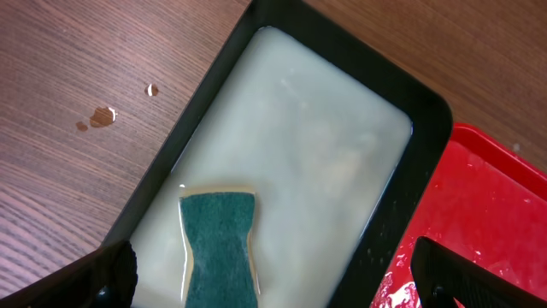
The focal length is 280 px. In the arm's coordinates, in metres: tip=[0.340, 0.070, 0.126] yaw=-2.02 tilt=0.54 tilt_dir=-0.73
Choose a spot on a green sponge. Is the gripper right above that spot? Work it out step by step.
Green sponge: at (217, 210)
Where the gripper would land: (247, 210)
Gap right in the picture ≈ -0.021 m
Gap up in the picture ≈ 0.000 m
Picture right, in the arm's axes = (cos(yaw), sin(yaw)) = (cos(-2.02), sin(-2.02)) = (-0.434, -0.901)
Picture up, in the arm's axes = (-sin(yaw), cos(yaw)) = (0.901, -0.434)
Move = gap right × picture right + gap up × picture up = -0.021 × (-0.434, -0.901) + 0.000 × (0.901, -0.434) = (0.009, 0.019) m
Target = tip + move = (0.340, 0.070) + (0.009, 0.019) = (0.349, 0.089) m
Length of the move = √(0.009² + 0.019²) = 0.021 m
Lined up (within 0.02 m)? 0.021 ≥ 0.02, so no
